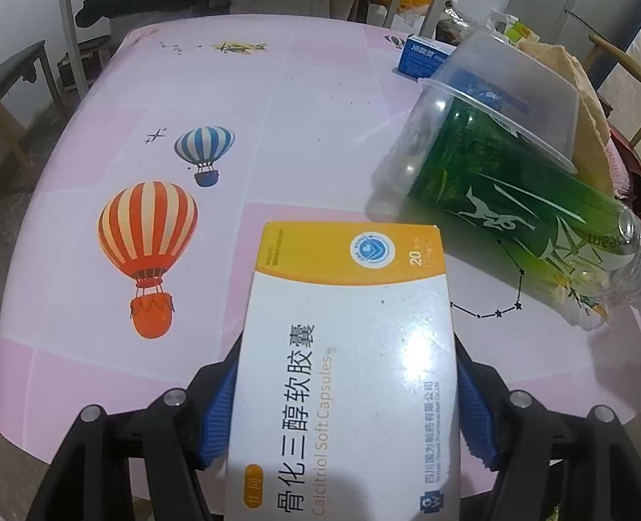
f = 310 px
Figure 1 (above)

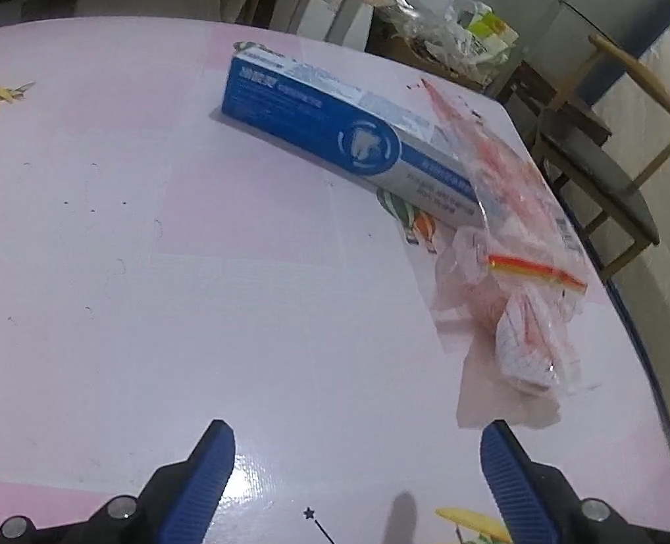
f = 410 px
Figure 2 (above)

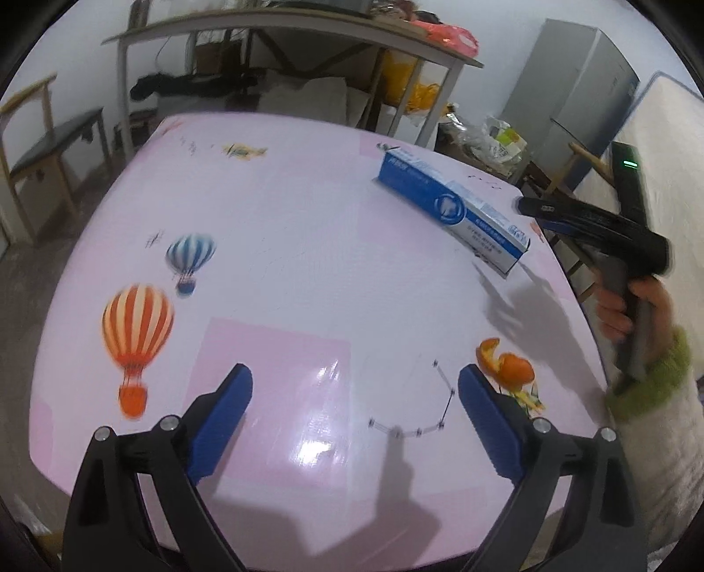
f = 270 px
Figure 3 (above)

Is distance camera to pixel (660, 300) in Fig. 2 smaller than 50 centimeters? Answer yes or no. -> No.
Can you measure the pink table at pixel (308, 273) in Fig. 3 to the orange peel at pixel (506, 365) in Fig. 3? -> 17.3 centimeters.
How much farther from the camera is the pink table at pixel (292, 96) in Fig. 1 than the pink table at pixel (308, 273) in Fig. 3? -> 3.3 centimeters.
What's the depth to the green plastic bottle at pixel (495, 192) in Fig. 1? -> 14.1 centimeters.
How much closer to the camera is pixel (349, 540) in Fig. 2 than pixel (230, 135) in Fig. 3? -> 20.3 centimeters.
